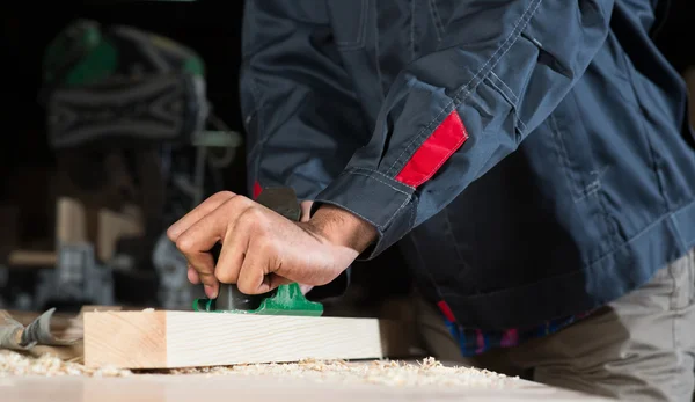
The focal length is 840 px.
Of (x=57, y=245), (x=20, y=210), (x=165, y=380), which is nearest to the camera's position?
(x=165, y=380)

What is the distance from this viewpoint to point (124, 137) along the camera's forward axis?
11.2 ft

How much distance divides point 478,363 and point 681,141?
48 centimetres

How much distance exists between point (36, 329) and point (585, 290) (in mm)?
748

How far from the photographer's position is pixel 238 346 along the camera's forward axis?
0.84 m

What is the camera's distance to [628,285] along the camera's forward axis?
3.96 ft

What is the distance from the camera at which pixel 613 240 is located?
47.7 inches

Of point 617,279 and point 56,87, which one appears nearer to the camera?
point 617,279

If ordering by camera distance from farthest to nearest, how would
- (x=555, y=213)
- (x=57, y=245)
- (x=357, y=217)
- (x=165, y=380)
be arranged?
(x=57, y=245) > (x=555, y=213) > (x=357, y=217) > (x=165, y=380)

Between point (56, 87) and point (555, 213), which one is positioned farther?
point (56, 87)

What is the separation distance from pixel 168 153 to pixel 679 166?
2.56 meters

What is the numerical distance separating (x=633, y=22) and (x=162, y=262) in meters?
2.42

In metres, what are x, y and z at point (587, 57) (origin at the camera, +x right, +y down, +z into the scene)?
(0.29, -0.17, 1.00)

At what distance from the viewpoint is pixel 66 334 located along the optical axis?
102 centimetres

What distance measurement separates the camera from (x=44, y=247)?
423 cm

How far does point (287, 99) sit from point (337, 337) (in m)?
0.47

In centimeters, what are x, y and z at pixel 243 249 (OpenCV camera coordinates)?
(-10, 5, 84)

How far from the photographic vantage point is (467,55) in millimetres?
921

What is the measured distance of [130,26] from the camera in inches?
205

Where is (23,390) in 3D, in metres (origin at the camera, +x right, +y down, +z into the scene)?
(-0.25, 0.15, 0.65)

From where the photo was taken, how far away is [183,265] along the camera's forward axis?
131 inches

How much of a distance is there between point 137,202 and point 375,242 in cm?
293

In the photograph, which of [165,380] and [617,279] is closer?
[165,380]
